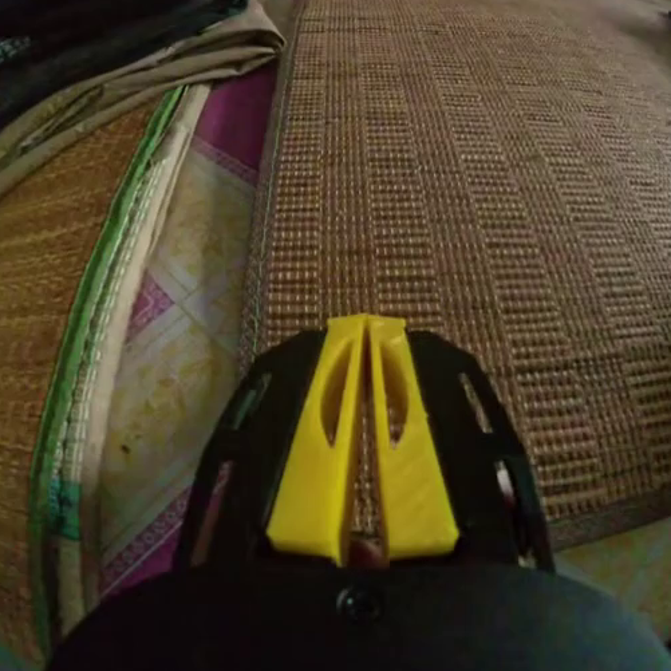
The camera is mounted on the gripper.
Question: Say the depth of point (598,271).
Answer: 185 millimetres

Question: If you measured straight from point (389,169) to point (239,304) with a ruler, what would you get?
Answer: 126 millimetres

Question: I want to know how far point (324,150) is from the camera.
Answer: 239 millimetres

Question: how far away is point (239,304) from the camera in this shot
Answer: 214 millimetres

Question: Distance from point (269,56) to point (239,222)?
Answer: 200 millimetres

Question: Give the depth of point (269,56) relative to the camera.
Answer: 301 millimetres

